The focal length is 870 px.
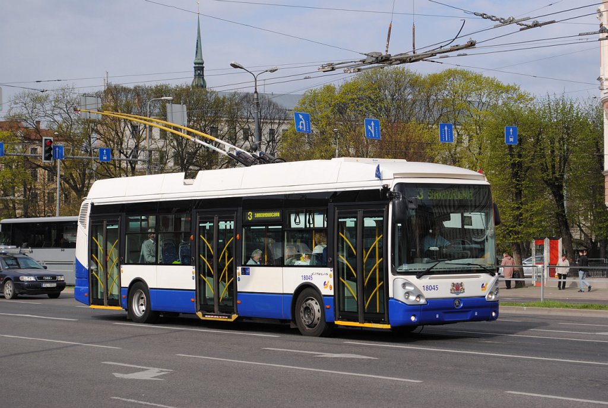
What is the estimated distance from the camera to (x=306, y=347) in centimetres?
1378

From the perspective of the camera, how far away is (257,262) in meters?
16.6

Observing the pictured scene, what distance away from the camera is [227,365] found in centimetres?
1155

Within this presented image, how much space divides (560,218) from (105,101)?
3207cm

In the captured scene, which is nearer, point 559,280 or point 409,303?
point 409,303

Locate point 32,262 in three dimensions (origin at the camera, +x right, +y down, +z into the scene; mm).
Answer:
(-9919, 2129, 31859)

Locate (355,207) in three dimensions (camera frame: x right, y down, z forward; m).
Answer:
(0.88, 0.06, 14.88)

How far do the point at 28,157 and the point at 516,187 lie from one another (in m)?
37.0

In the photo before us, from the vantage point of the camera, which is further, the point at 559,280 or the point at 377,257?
the point at 559,280

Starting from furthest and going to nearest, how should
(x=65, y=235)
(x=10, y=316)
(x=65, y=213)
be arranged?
(x=65, y=213) → (x=65, y=235) → (x=10, y=316)

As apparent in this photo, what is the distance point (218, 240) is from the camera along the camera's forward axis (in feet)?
57.3

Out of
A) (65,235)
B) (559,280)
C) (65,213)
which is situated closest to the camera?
(559,280)

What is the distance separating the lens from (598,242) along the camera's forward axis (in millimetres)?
59719

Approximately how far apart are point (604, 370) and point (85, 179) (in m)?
56.2

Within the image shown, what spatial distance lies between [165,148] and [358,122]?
46.1 ft

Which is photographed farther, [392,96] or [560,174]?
[392,96]

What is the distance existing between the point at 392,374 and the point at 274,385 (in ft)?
5.20

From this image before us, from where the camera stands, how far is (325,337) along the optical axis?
1537 cm

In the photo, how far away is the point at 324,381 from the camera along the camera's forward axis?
10.0 meters

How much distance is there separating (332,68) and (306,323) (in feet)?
25.3

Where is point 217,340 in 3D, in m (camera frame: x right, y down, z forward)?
(-1.51, 2.37, 15.08)

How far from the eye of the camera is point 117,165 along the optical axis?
60969mm

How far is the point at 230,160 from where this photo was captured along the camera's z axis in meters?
62.9
